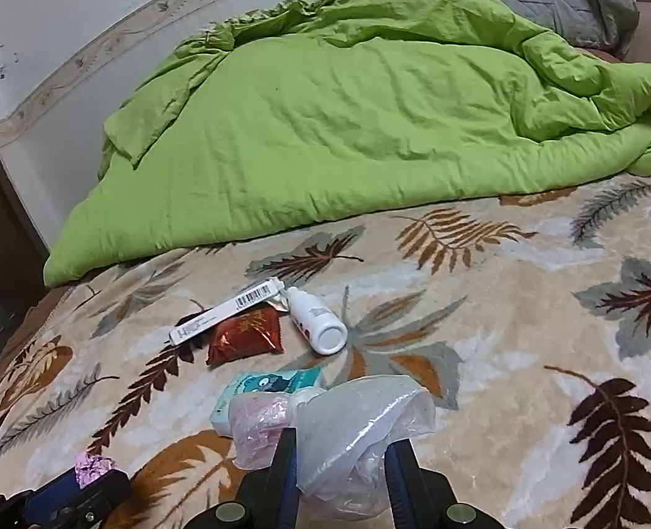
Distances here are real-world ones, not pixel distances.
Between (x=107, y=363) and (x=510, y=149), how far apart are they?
0.578 m

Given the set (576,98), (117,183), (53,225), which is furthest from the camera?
(53,225)

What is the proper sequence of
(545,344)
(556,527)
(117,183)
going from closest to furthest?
1. (556,527)
2. (545,344)
3. (117,183)

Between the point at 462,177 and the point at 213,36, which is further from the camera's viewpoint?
the point at 213,36

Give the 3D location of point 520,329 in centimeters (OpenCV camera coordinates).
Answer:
(14.3, 4.3, 25.2)

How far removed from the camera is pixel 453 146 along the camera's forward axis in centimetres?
51.3

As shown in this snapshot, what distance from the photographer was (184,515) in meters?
0.191

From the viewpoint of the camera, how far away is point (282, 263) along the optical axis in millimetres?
465

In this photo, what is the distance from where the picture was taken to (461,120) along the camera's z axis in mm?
548

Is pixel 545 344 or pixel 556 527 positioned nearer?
pixel 556 527

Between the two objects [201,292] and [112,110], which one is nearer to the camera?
[201,292]

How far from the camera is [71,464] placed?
24.3cm

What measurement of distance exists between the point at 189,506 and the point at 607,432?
0.864 ft

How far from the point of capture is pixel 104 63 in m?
0.832

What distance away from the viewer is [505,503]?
147 mm

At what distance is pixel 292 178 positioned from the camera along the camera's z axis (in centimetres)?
54.5

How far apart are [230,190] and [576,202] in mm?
484

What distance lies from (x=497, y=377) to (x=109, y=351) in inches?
15.64

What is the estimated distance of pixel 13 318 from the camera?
858mm

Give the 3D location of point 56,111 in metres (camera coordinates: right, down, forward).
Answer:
(-0.812, -0.518, 0.890)

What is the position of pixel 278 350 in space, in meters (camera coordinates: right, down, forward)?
(-0.040, 0.073, 0.319)

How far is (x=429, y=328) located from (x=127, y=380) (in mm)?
294

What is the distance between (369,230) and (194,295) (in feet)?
0.751
